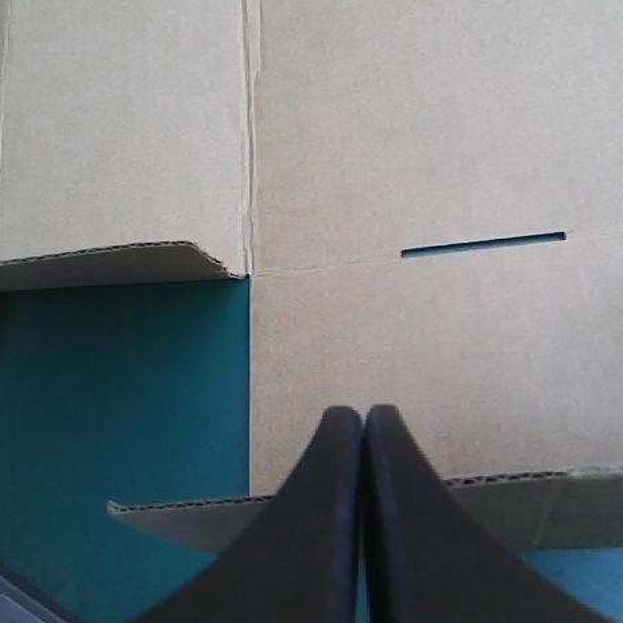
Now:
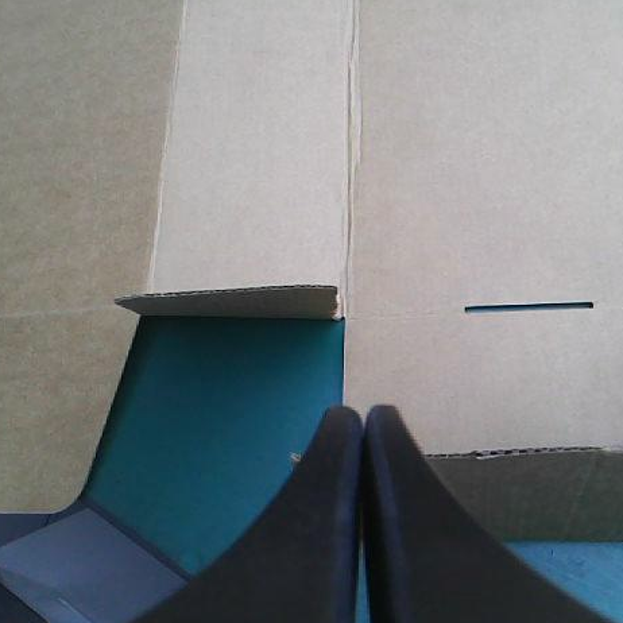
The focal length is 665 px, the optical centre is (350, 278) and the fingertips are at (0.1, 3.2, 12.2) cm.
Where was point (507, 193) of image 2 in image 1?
[451, 97]
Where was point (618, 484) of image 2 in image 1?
[598, 507]
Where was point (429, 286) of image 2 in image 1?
[355, 226]
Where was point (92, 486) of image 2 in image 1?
out of view
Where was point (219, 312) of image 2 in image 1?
[79, 281]
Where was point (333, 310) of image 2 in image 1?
[221, 270]
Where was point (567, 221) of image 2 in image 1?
[528, 128]
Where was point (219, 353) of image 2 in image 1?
[90, 332]
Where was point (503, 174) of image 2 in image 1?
[445, 72]
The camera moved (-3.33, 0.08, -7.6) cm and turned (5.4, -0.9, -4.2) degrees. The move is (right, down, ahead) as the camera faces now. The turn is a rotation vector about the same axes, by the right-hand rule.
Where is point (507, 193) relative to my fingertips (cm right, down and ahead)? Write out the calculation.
Match in image 1: (451, 97)
Lens distortion: small
With the camera's turn undone = (451, 97) rotated by (-5.4, 0.9, 4.2) degrees = (470, 170)
Shift in x = 470 - 507 = -37 px
Pixels from centre = 470 - 350 = 120 px
Depth = (focal length * move right - pixels from centre * move ahead) / shift = (665 * (-3.33) - 120 * (-7.6)) / (-37) = (-2214.45 - (-912)) / (-37) = -1302.45 / (-37) = 35.2 cm
Right of the camera = (x - centre x) * depth / focal length = (507 - 350) * 35.2 / 665 = 8.3 cm
Down from the camera = (y - centre y) * depth / focal length = (193 - 278) * 35.2 / 665 = -4.5 cm
From the fingertips = (right, down, depth) - fingertips = (8.3, -4.5, 35.2) - (0.1, 3.2, 12.2) = (8.2, -7.7, 23.0) cm
Would closing now pinch that exact spot? no
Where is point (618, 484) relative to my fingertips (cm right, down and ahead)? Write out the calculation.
Match in image 1: (598, 507)
Lens distortion: small
With the camera's turn undone = (598, 507) rotated by (-5.4, 0.9, 4.2) degrees = (599, 600)
Shift in y = 600 - 484 = 116 px
Pixels from centre = 600 - 278 = 322 px
Depth = (focal length * move down - pixels from centre * move ahead) / shift = (665 * 0.08 - 322 * (-7.6)) / 116 = (53.2 - (-2447.2)) / 116 = 2500.4 / 116 = 21.6 cm
Right of the camera = (x - centre x) * depth / focal length = (618 - 350) * 21.6 / 665 = 8.7 cm
Down from the camera = (y - centre y) * depth / focal length = (484 - 278) * 21.6 / 665 = 6.7 cm
From the fingertips = (right, down, depth) - fingertips = (8.7, 6.7, 21.6) - (0.1, 3.2, 12.2) = (8.6, 3.5, 9.4) cm
Would closing now pinch that exact spot? no
